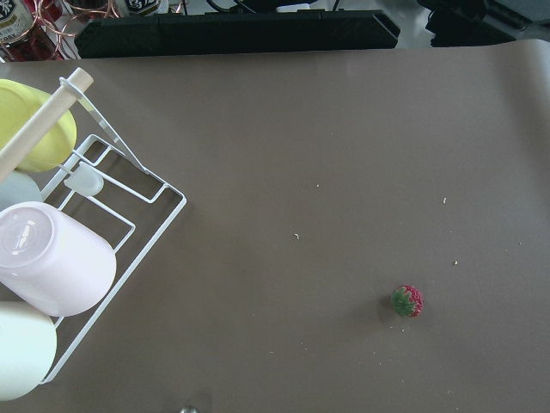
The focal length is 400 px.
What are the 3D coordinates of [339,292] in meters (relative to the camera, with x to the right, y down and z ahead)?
(0.069, 0.089, 0.427)

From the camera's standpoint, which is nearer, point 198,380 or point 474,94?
point 198,380

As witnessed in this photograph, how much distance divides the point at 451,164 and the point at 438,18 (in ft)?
0.815

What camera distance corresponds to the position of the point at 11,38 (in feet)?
1.563

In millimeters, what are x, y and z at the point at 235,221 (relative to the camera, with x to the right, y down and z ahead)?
(-44, 14, 441)

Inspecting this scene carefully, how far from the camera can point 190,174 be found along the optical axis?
0.453 metres

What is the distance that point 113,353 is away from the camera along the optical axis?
0.401 m

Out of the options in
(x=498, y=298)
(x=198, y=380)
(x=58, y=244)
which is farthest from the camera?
(x=498, y=298)

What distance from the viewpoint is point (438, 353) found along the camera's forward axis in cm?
41.6

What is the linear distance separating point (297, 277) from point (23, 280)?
0.253 meters

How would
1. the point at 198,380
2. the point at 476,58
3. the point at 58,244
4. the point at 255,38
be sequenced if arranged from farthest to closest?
1. the point at 476,58
2. the point at 255,38
3. the point at 198,380
4. the point at 58,244

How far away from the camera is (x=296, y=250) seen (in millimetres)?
436

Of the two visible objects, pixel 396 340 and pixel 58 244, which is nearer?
pixel 58 244

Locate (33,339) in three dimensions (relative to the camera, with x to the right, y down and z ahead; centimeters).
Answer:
(-18.1, 9.8, 29.9)

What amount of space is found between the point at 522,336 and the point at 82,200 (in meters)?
0.497

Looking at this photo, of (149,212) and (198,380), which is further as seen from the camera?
(149,212)

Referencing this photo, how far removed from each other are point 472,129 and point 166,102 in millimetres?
369

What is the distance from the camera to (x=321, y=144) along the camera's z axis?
47.0 cm

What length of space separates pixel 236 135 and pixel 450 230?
267mm

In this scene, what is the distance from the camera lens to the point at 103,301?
0.404 metres

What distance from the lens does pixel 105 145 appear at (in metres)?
0.455

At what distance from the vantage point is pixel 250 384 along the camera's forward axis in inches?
15.72

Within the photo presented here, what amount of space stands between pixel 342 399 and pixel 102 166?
1.171 feet
